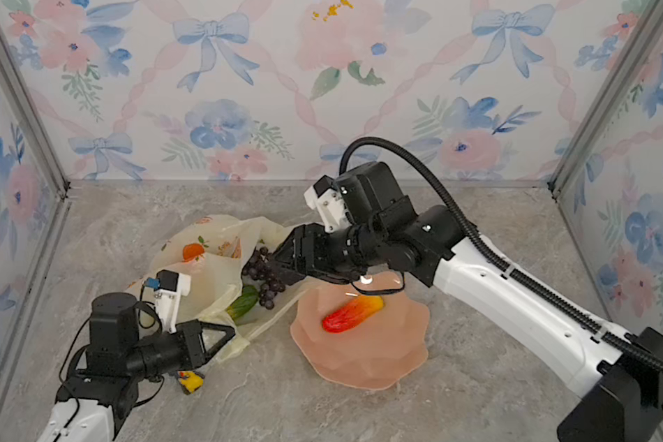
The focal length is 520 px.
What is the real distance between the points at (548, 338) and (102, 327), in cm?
49.5
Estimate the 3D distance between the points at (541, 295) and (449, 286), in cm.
9.1
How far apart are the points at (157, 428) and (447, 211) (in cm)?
60.1
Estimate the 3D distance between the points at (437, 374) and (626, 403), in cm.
52.1
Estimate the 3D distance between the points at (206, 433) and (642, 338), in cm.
64.6
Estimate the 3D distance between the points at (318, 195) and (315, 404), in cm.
38.4
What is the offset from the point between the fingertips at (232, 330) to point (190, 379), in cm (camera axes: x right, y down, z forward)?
-8.1, 10.1, 9.2
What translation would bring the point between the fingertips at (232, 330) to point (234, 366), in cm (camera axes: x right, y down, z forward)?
-0.9, 8.9, 13.3
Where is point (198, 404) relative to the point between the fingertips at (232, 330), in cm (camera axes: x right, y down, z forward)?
-6.6, 14.4, 8.9
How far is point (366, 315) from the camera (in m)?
0.985
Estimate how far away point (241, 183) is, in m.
1.275
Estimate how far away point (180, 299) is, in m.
0.761
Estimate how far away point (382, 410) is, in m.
0.901
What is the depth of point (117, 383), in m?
0.637
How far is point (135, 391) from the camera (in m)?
0.660
